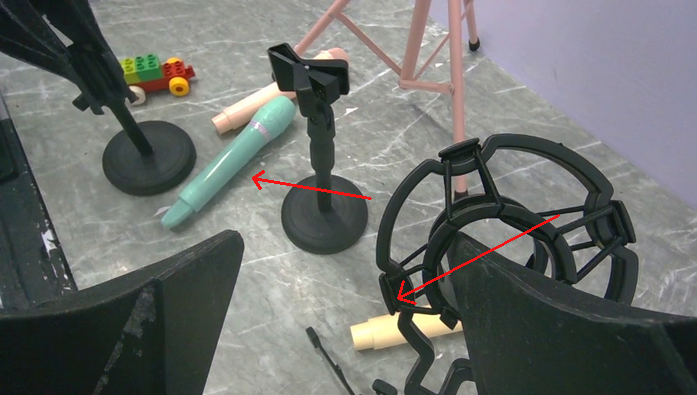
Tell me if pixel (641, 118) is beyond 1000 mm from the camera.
nope
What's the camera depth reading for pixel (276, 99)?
508 mm
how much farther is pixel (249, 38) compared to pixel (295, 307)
242 mm
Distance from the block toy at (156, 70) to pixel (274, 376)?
455 mm
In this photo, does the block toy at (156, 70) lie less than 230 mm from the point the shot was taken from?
nope
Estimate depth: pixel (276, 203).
466 mm
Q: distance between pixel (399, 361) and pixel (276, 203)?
240 mm
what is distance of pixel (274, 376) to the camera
361 mm
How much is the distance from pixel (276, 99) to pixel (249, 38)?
213 mm
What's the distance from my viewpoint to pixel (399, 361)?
375 mm
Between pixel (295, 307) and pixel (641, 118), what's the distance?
537 mm
